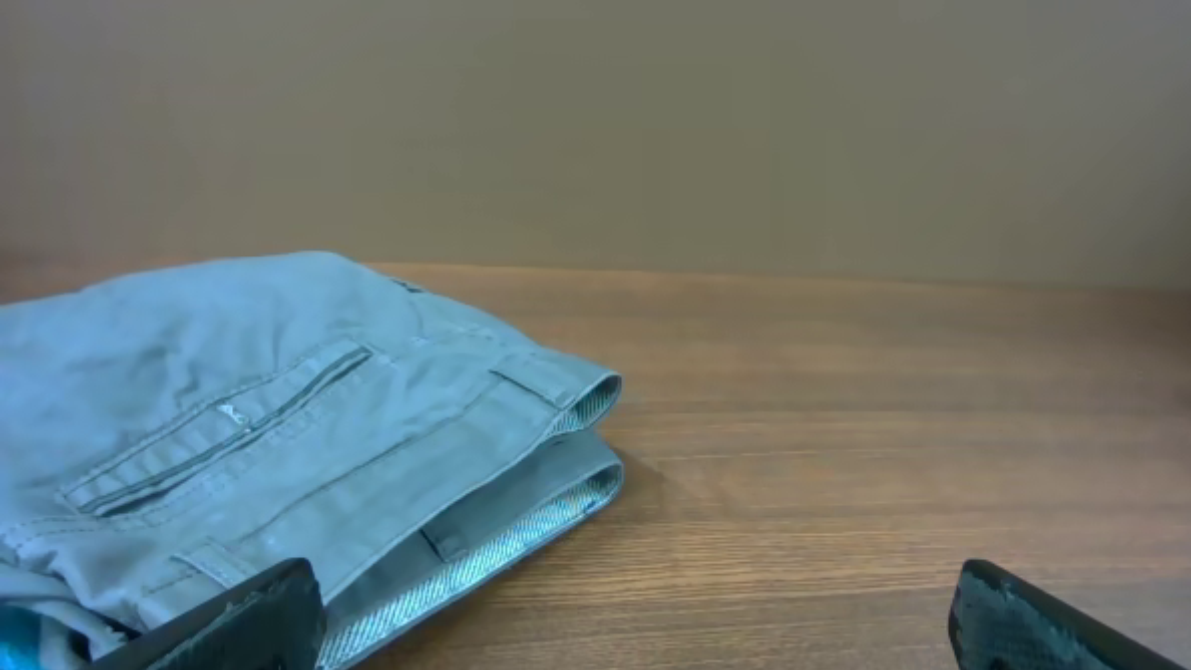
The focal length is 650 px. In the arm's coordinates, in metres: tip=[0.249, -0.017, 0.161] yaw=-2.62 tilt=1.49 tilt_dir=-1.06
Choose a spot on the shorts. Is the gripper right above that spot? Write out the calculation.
Shorts: at (261, 472)
Where the gripper would land: below the picture
Error right in the picture ≈ -0.146 m
Error up in the picture ≈ 0.141 m
Picture right, in the arm's axes = (cos(yaw), sin(yaw)) = (cos(-2.62), sin(-2.62)) = (-0.867, -0.498)
Picture up, in the arm's axes = (-sin(yaw), cos(yaw)) = (0.498, -0.867)
Move = error right * picture right + error up * picture up = -0.146 * (-0.867, -0.498) + 0.141 * (0.498, -0.867) = (0.197, -0.050) m
Goal = tip + move = (0.249, -0.017) + (0.197, -0.050) = (0.446, -0.067) m
Distance to move = sqrt(0.197^2 + (-0.050)^2) = 0.203 m
Lined up (within 0.02 m)? 0.203 >= 0.02, so no
